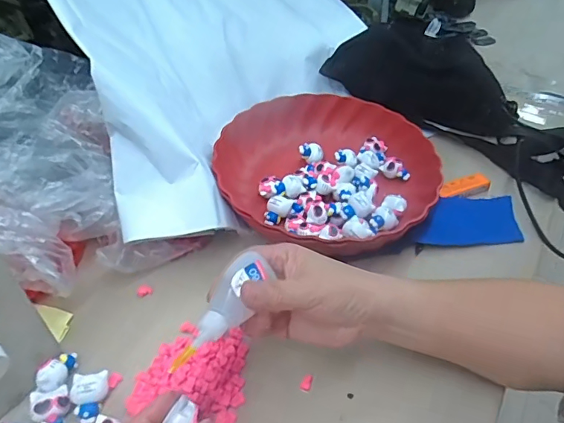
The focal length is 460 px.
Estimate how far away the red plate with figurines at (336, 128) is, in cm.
52.1
